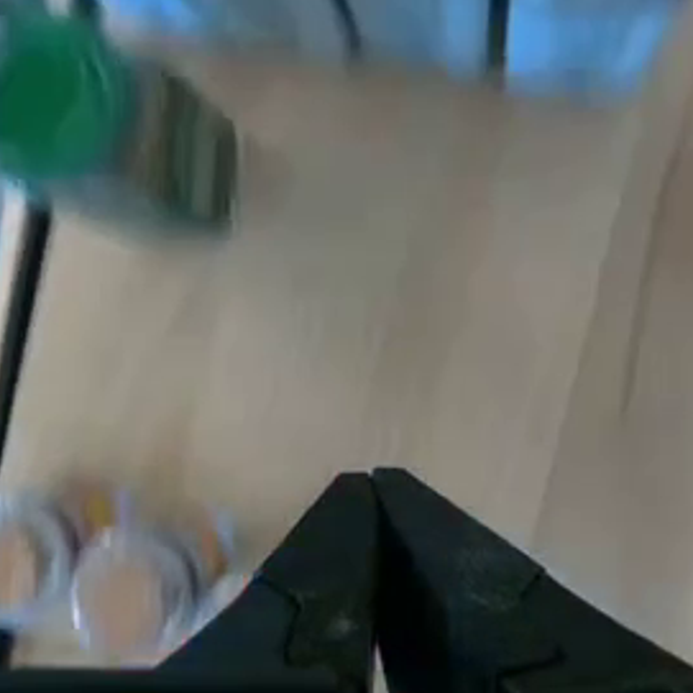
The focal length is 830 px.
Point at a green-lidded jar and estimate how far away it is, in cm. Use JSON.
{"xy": [93, 126], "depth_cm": 19.5}
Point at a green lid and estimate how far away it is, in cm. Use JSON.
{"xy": [47, 98], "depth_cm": 19.5}
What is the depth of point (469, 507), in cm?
27.9
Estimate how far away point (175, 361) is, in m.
0.30
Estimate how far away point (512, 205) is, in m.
0.28
